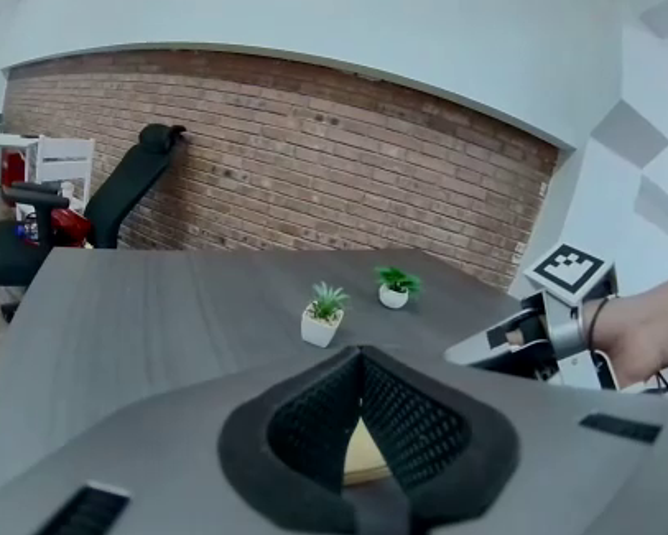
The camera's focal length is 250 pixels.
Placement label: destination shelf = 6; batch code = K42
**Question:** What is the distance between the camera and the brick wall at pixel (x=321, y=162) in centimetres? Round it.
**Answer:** 104

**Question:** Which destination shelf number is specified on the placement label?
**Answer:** Shelf 6.

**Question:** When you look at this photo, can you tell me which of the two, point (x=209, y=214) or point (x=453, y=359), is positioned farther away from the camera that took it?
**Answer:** point (x=209, y=214)

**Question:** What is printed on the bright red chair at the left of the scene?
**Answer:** The chair is black, not bright red.

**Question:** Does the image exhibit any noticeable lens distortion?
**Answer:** Yes, straight edges appear curved, as with a wide-angle lens.

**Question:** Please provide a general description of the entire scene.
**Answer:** The photo looks across a dark grey table holding two small potted plants, with black gripper fingers in the foreground. A person's hand and another device bearing a black-and-white square marker are at the right. In the background are a brick wall, a black office chair and white shelving.

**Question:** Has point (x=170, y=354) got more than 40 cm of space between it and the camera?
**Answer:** no

